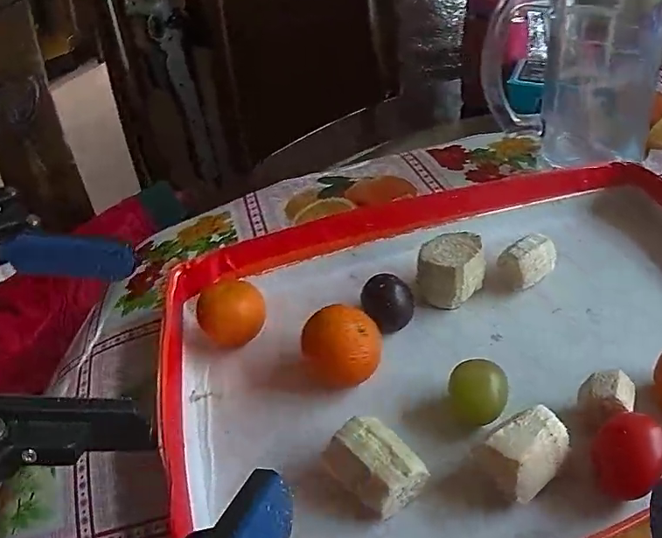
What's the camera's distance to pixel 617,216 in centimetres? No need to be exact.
about 30 centimetres
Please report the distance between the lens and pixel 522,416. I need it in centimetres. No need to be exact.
about 18 centimetres
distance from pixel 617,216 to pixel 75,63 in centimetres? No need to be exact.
about 530 centimetres
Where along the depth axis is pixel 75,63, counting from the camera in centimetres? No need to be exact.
about 445 centimetres
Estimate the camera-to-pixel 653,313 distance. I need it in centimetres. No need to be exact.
about 24 centimetres
